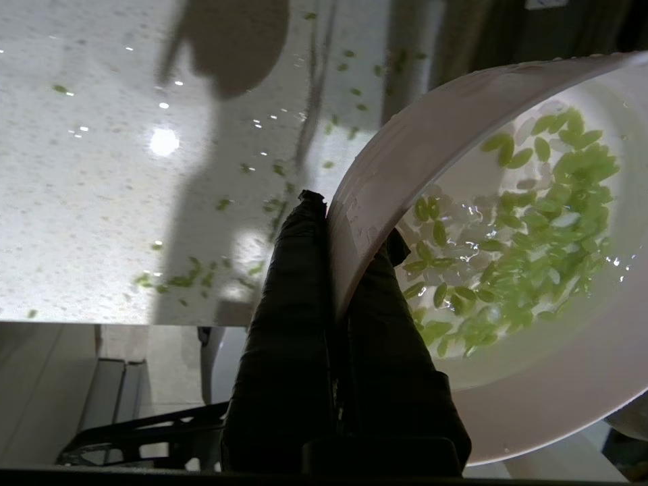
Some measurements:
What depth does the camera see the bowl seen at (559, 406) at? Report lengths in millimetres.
Relative to the camera, the bowl seen at (559, 406) sits at a depth of 184 millimeters.
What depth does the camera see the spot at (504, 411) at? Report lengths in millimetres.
Relative to the camera, the spot at (504, 411) sits at a depth of 189 millimeters.
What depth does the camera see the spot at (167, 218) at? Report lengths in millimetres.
Relative to the camera, the spot at (167, 218) sits at a depth of 338 millimeters.
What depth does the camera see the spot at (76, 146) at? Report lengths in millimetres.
Relative to the camera, the spot at (76, 146) sits at a depth of 297 millimeters.
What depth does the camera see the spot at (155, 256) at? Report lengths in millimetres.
Relative to the camera, the spot at (155, 256) sits at a depth of 348 millimeters.
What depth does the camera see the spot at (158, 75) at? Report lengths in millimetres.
Relative to the camera, the spot at (158, 75) sits at a depth of 294 millimeters.
